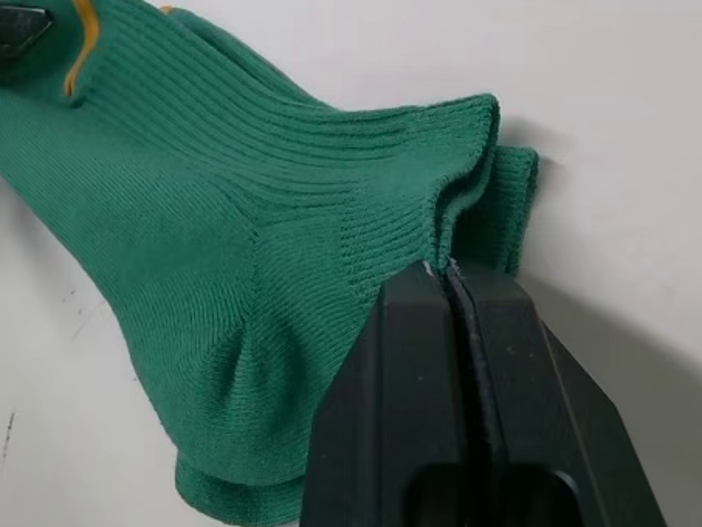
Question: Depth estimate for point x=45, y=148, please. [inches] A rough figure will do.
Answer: 8in

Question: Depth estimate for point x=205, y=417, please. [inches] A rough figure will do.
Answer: 5in

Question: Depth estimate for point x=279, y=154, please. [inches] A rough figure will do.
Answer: 6in

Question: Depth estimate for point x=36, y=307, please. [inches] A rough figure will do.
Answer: 8in

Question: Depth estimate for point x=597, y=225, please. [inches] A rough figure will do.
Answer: 4in

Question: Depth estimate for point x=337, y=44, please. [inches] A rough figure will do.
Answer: 7in

